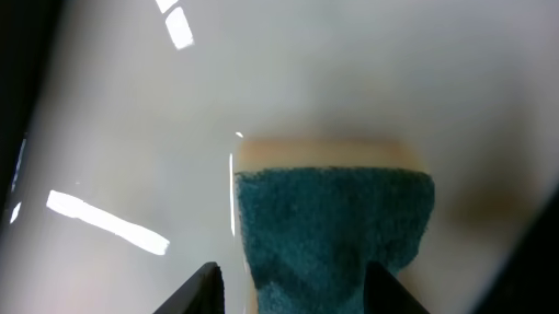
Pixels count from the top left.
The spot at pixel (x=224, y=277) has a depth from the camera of 13.2cm.
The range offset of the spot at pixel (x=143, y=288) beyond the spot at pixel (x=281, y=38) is 2.4cm.
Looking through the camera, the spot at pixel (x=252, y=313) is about 13.6cm away.
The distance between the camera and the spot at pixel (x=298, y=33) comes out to 10.9cm.
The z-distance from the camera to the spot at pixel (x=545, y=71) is 10.9cm.
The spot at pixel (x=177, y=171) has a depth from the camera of 12.2cm.
